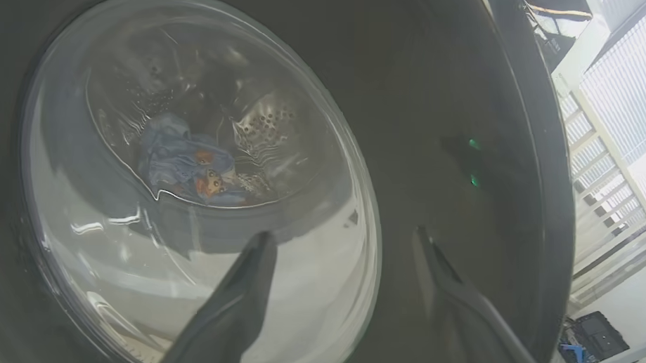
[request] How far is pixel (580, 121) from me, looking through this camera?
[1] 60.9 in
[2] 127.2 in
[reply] 1
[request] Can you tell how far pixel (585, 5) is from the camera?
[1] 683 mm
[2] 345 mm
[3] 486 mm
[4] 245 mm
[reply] 2
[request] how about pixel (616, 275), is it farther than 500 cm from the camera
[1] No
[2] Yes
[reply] 1
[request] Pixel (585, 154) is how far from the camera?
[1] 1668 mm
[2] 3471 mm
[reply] 1
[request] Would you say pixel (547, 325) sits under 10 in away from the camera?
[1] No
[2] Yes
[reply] 2
